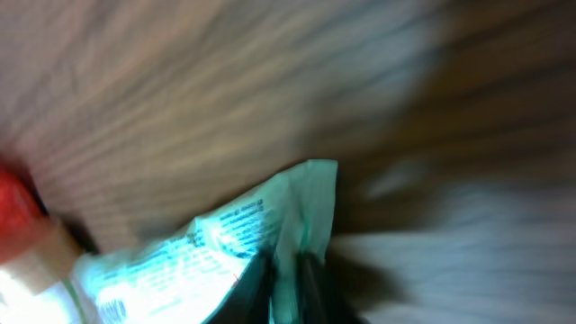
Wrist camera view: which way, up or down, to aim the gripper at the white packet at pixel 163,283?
down
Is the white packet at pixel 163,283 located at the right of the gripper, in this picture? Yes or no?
no
